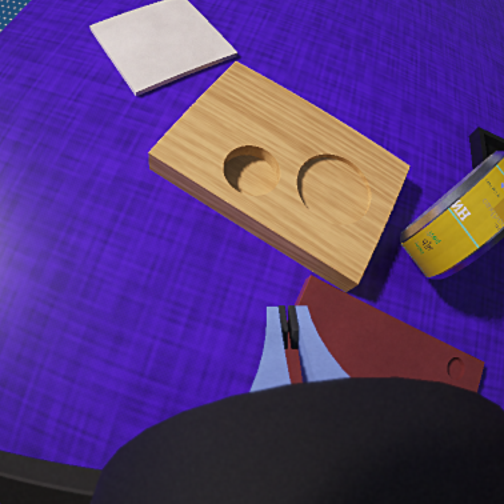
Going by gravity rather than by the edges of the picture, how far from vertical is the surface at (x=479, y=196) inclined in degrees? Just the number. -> 58
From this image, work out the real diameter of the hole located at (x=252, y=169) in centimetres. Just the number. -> 3
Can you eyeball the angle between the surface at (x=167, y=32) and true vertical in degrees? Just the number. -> 90
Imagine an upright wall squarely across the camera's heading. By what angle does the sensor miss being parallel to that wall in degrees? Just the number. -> 68
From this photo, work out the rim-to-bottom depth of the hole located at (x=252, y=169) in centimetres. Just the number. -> 1
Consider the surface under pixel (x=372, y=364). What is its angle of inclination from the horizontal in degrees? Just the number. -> 0
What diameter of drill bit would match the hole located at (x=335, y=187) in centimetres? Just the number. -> 5
